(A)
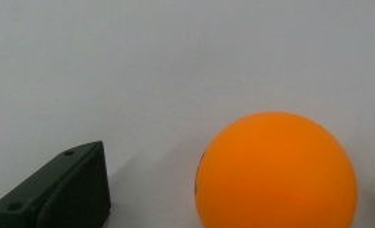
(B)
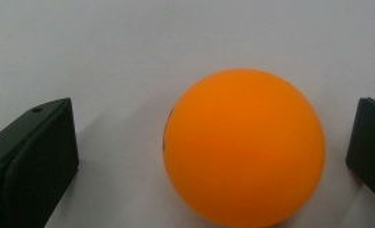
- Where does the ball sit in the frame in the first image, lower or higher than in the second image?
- Lower.
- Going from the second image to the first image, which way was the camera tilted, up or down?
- Up.
